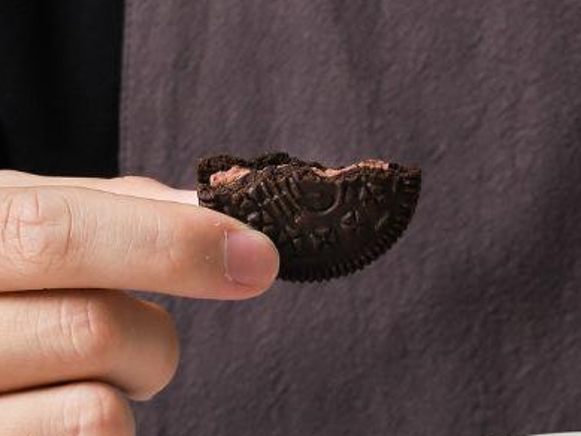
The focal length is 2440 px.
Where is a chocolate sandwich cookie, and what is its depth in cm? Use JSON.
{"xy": [315, 208], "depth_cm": 51.2}
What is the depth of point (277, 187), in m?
0.511
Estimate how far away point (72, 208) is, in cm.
49.8
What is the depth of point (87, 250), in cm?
50.1
